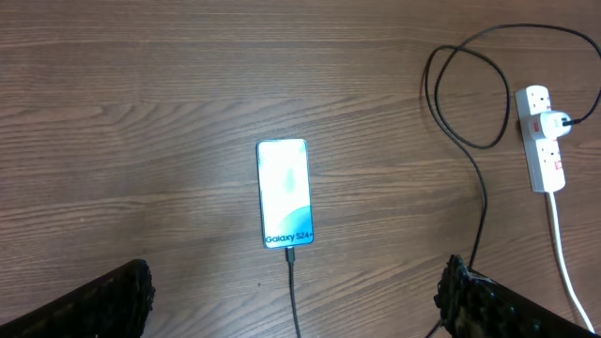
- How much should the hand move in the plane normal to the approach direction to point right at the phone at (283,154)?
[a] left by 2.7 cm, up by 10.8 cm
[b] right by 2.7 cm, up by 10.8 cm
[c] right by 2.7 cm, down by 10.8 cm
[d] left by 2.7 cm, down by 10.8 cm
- d
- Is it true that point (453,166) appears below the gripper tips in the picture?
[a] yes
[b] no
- b
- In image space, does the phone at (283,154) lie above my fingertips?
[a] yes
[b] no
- a
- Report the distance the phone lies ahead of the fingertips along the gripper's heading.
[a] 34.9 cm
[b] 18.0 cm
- a
